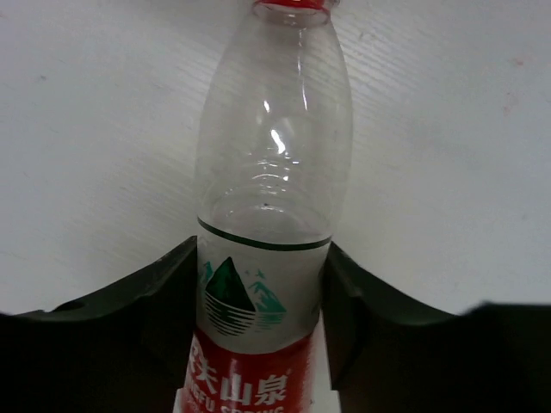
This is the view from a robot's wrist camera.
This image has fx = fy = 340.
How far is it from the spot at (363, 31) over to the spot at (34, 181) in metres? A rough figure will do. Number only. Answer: 0.18
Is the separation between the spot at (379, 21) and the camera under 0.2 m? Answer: Yes.
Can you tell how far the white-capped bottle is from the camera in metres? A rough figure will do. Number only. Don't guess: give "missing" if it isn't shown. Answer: missing
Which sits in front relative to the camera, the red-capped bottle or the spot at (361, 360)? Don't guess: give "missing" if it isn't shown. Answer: spot at (361, 360)
